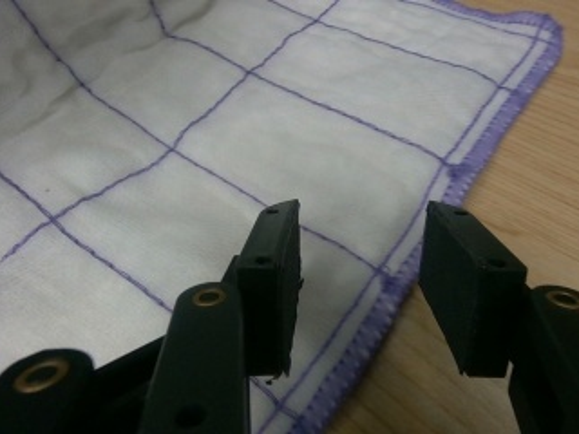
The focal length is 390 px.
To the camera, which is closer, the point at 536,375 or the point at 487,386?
the point at 536,375

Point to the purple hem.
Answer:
[411, 263]

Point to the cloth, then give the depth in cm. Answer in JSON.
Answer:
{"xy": [212, 136], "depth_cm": 14.7}

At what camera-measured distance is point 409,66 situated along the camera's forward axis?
0.158m

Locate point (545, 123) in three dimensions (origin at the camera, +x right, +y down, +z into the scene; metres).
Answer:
(0.094, -0.034, 0.136)

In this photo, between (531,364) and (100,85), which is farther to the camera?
(100,85)

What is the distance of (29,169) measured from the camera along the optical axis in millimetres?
148

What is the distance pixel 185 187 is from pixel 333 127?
0.186 ft

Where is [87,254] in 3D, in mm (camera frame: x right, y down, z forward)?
(-62, 12, 128)

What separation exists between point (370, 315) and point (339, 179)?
1.84 inches

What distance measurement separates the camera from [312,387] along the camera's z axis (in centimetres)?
10.0

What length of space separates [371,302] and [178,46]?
0.140 meters

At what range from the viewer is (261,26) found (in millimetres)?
179

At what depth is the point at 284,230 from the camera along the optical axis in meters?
0.083

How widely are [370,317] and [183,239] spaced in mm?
62

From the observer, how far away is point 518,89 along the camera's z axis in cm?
14.5

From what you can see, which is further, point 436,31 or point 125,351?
point 436,31

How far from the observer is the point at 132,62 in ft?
0.571

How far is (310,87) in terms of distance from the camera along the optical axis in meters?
0.156
